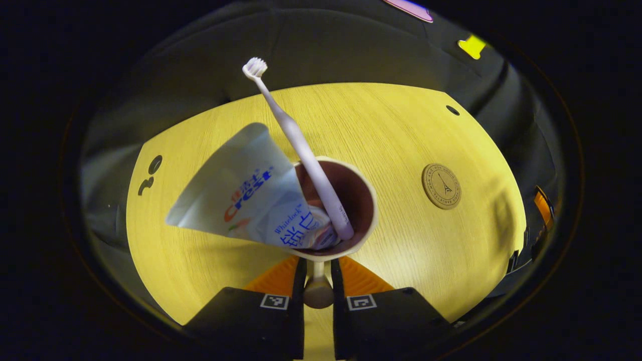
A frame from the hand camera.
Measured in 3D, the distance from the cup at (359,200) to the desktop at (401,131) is twenty-two centimetres.
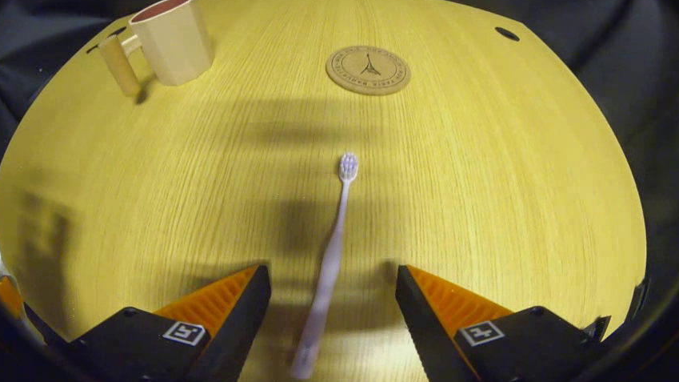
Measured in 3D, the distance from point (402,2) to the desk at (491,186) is forty-two centimetres.
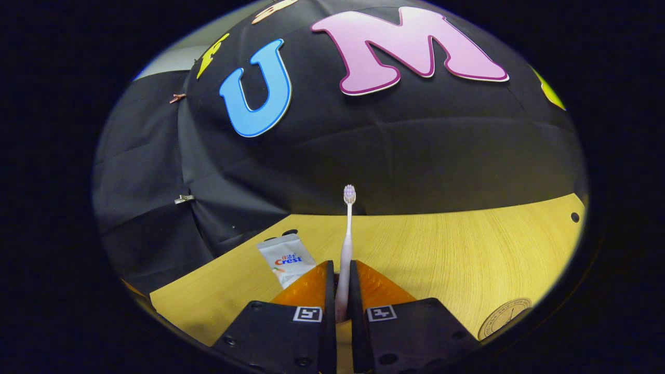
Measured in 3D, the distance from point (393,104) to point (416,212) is twenty-nine centimetres.
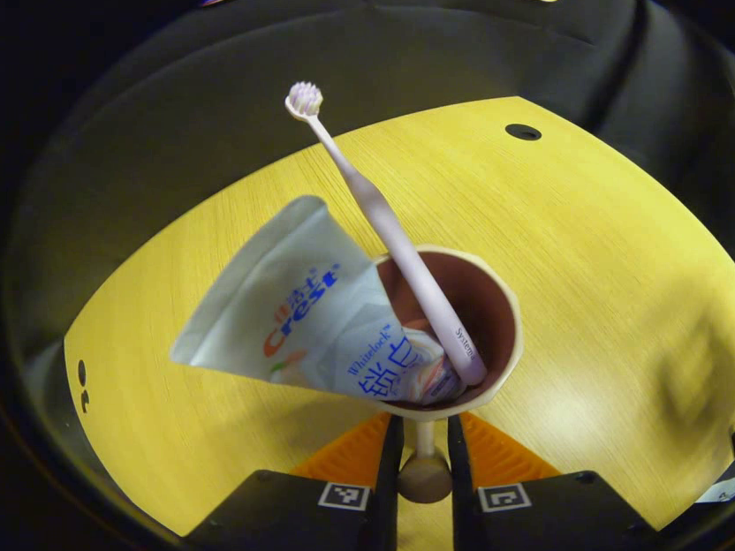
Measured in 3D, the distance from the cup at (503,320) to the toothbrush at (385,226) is seven centimetres.
